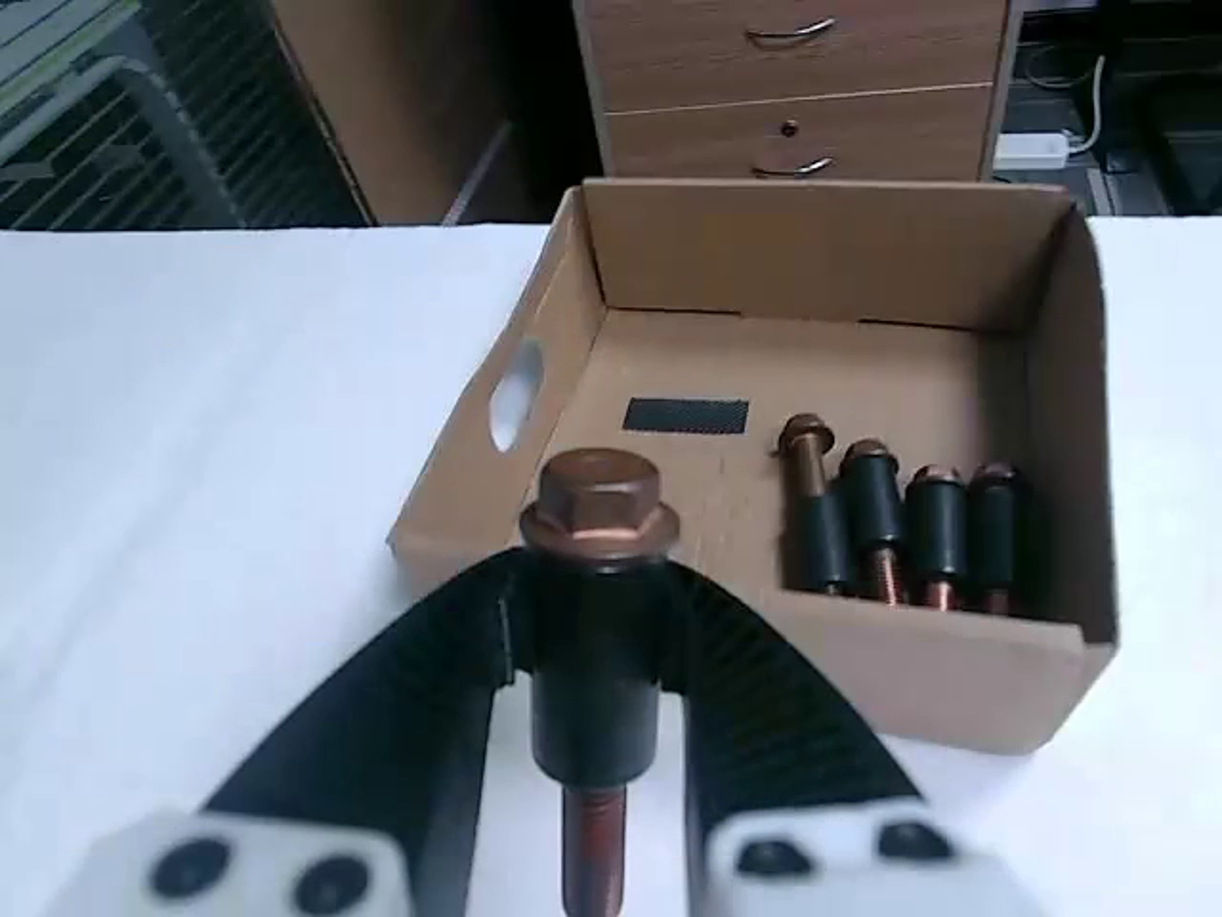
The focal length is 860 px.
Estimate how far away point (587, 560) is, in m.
0.12
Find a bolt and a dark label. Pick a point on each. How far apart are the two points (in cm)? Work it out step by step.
Bolt: at (598, 503), depth ≈ 11.5 cm
Dark label: at (688, 413), depth ≈ 35.3 cm
Gap in the image plane ≈ 3.8 cm
Depth gap = 35.3 − 11.5 = 23.8 cm
Total distance = √(gap in the image plane² + depth gap²) = √(3.8² + 23.8²) = 24.1 cm
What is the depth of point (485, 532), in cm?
30.8
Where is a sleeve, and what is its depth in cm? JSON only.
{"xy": [594, 667], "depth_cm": 12.2}
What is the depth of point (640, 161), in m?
1.22
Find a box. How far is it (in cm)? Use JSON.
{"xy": [953, 679], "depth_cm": 22.2}
